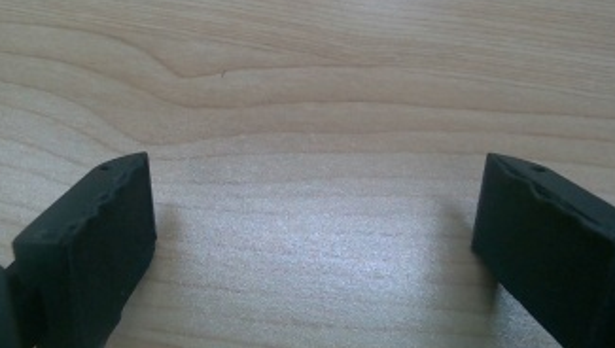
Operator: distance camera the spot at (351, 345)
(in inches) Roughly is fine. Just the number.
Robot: 4
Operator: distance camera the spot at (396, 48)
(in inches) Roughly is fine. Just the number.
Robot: 5
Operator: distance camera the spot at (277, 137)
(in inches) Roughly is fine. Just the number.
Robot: 5
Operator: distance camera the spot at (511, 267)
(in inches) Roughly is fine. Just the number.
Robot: 3
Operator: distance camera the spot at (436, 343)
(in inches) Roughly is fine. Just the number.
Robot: 4
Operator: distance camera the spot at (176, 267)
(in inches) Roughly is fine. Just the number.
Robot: 4
